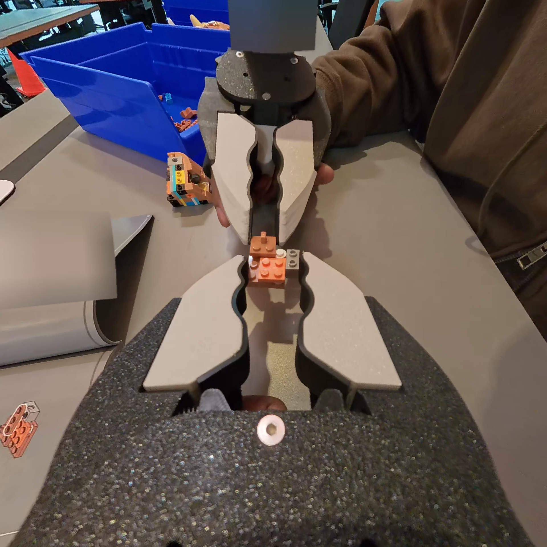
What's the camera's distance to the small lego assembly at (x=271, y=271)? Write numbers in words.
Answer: five inches
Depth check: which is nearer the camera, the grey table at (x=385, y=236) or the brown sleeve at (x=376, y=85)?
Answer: the grey table
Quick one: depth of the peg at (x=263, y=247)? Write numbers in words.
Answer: six inches
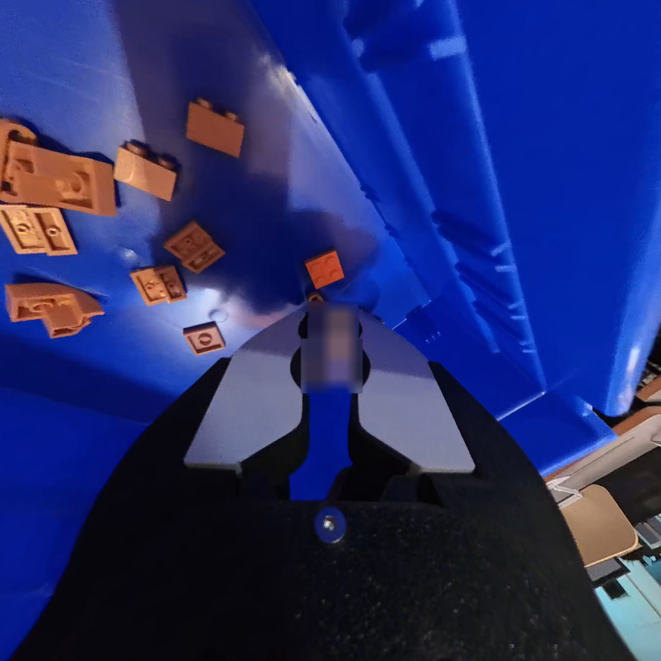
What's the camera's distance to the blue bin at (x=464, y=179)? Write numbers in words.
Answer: two inches
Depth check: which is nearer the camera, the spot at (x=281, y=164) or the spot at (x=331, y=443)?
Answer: the spot at (x=281, y=164)
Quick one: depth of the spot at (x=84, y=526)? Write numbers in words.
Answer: two inches
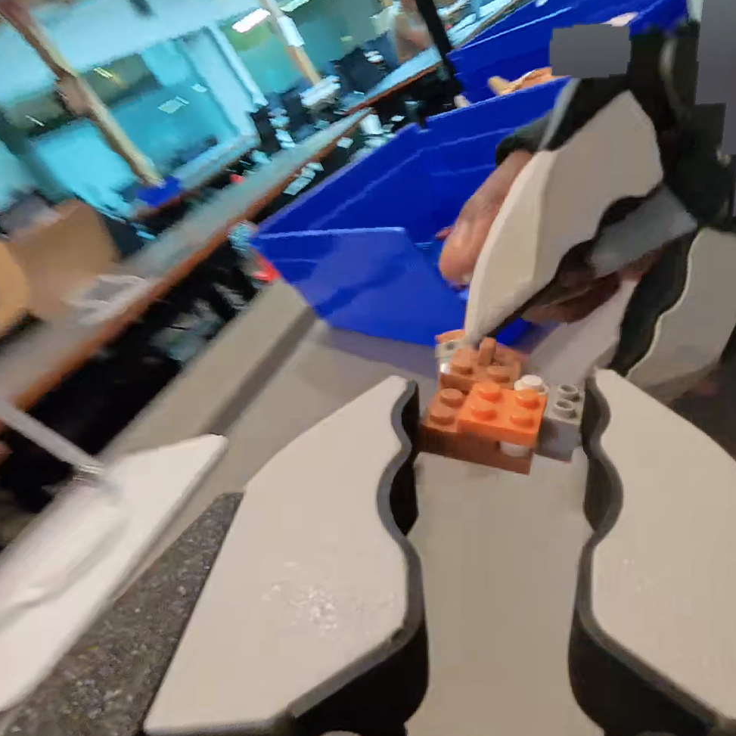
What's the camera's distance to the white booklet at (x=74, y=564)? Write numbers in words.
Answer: eighteen inches
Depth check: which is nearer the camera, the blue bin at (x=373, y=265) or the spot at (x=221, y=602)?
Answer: the spot at (x=221, y=602)
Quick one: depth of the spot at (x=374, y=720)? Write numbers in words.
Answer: three inches
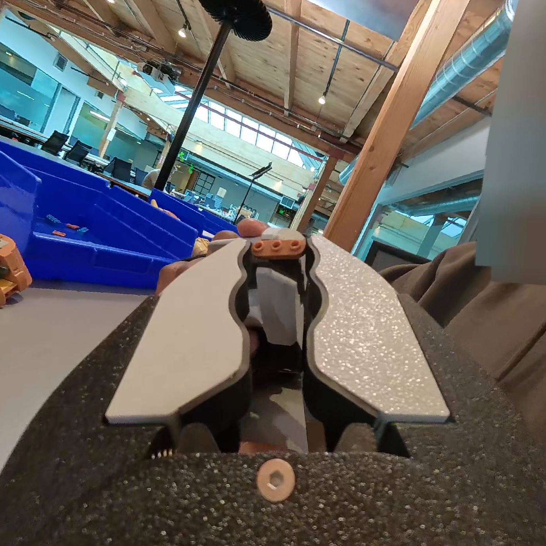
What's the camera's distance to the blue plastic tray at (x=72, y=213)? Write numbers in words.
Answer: twenty-four inches
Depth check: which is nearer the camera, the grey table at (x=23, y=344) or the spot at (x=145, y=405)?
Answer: the spot at (x=145, y=405)
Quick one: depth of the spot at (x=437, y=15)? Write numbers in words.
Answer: sixty-seven inches
